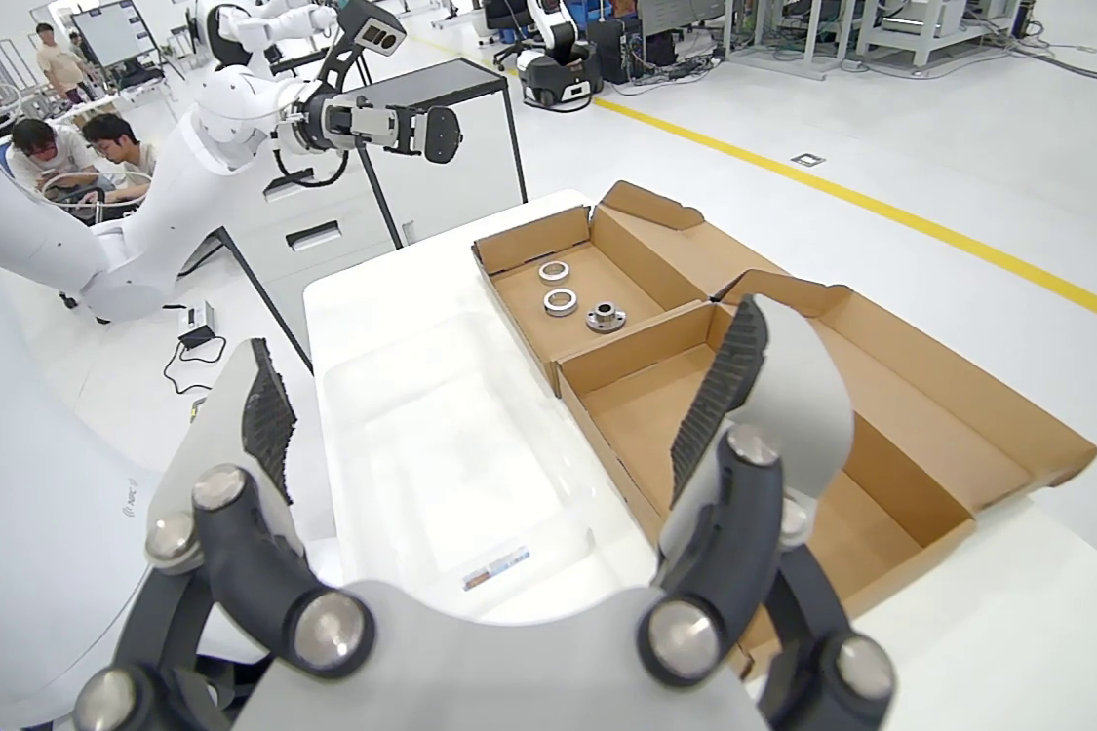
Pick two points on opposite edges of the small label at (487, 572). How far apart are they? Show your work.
True size ≈ 6.8 cm
Edges: (463, 585), (529, 551)
Apparent size = √((529 - 463)² + (585 - 551)²) = 74 px
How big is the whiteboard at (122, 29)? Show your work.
True size ≈ 50.2 cm
Edges: (88, 42), (143, 21)
Apparent size = √((143 - 88)² + (42 - 21)²) = 59 px
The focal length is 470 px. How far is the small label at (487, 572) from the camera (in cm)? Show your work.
Distance from the camera = focal length × true size / apparent size = 470 × 6.8 / 74 = 43.2 cm
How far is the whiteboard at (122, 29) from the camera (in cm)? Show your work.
Distance from the camera = focal length × true size / apparent size = 470 × 50.2 / 59 = 399.9 cm
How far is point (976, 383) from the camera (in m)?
0.496
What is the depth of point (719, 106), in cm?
316.6
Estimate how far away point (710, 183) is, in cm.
243.0
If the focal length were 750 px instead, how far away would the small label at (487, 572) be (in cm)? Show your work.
Distance from the camera = focal length × true size / apparent size = 750 × 6.8 / 74 = 68.9 cm
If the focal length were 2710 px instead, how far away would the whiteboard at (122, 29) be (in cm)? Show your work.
Distance from the camera = focal length × true size / apparent size = 2710 × 50.2 / 59 = 2305.8 cm
